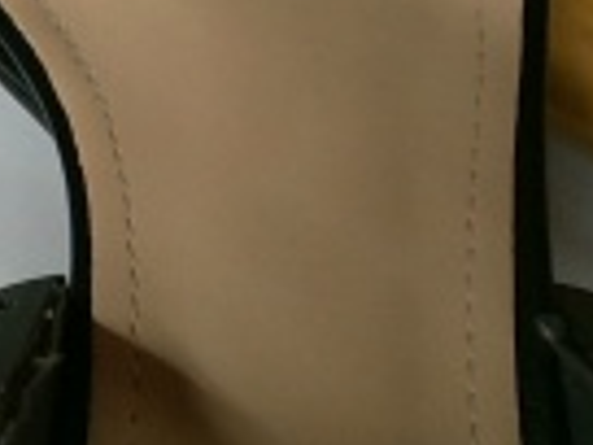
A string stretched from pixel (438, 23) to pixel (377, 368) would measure 3.3 cm.
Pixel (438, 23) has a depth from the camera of 9.3 cm.
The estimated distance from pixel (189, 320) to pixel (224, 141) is 1.7 cm.
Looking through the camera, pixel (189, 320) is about 8.8 cm away.
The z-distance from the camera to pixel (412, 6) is 9.2 cm.
